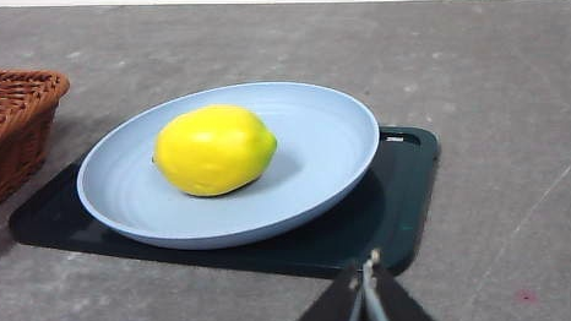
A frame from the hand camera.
If you had to point to where the black tray near (382, 213) isn't, would you point right or left of centre?
Left
Measured horizontally, which side edge of the photo is a longer distance from the black tray near (382, 213): left or right?
Left
